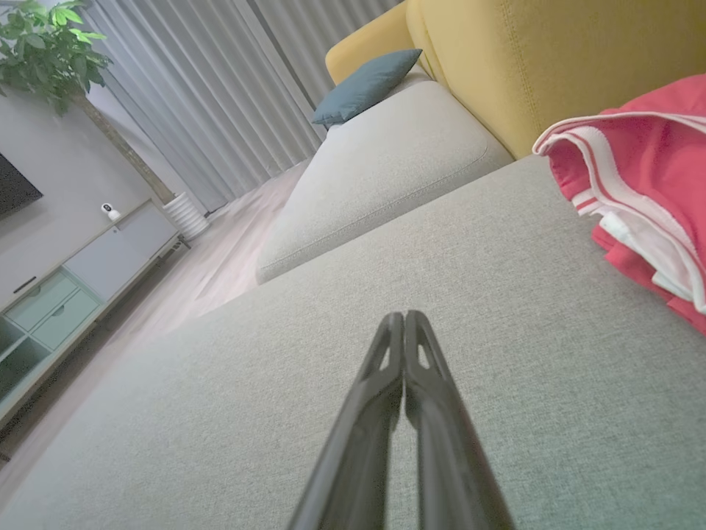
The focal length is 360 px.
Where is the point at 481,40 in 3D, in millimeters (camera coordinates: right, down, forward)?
(196, -343, 554)

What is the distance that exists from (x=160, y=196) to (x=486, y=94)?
3474 mm

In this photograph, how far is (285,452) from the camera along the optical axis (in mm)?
248

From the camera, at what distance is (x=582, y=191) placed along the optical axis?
0.222 m

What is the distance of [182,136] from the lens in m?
4.001

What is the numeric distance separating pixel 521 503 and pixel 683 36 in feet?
1.988

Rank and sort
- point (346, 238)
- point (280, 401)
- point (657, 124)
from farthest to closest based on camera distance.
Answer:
point (346, 238) → point (280, 401) → point (657, 124)

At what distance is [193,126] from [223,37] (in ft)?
2.930

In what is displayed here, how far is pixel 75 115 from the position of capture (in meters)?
3.291

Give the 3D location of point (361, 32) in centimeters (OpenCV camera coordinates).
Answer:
(6.6, -161.2, 263.5)

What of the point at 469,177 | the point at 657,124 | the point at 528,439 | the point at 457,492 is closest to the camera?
the point at 457,492

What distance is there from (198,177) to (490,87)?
13.456 feet

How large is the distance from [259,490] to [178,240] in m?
3.423

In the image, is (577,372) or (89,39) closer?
(577,372)

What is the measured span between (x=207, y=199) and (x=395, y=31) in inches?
108.50

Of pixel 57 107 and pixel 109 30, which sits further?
pixel 109 30

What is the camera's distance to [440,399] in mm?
69

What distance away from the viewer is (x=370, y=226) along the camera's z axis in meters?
0.676

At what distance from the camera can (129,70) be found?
372.5 centimetres

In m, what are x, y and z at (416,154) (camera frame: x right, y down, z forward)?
(0.123, -0.210, 0.702)

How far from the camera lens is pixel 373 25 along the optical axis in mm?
2592

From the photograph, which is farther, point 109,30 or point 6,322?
point 109,30

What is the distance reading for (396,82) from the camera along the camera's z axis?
1665 mm
